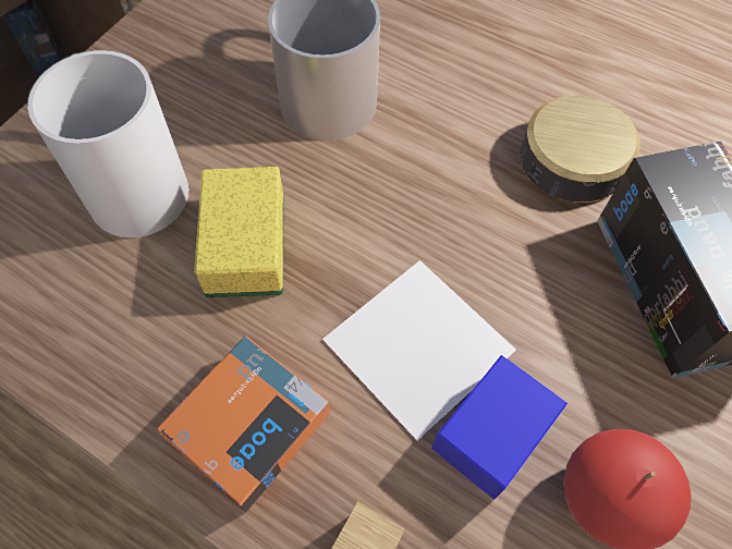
Question: Between the block at pixel x=498, y=426 and the tile at pixel x=417, y=349, what's the distance?
Options: 8.5cm | 6.0cm
Answer: 8.5cm

Question: Give the depth of the block at pixel x=498, y=426 relative to the camera.
Options: 19.4cm | 41.2cm
Answer: 41.2cm

Question: How far is the box at pixel x=245, y=422 from me, looking through this camera?
Options: 19.6cm | 193.6cm | 42.1cm | 90.3cm
Answer: 42.1cm

Question: Please tell me the depth of the spot at x=277, y=394 as seen from the camera.
Options: 16.5cm | 26.6cm | 69.3cm | 43.0cm
Answer: 43.0cm

Question: Can you measure the box at pixel x=245, y=422 to the spot at x=680, y=538?
Options: 13.0cm | 123.4cm | 58.3cm | 27.5cm
Answer: 27.5cm

Question: Which is closer: the tile at pixel x=417, y=349, the spot at x=614, y=480?
Options: the tile at pixel x=417, y=349 | the spot at x=614, y=480
Answer: the spot at x=614, y=480

Question: the depth at the spot at x=104, y=172?
Options: 27.3cm | 44.2cm | 16.8cm | 10.4cm
Answer: 44.2cm

Question: The spot at x=268, y=205 and the spot at x=466, y=49: how much farther off is the second one?
Options: 20.0cm | 12.9cm
Answer: 12.9cm

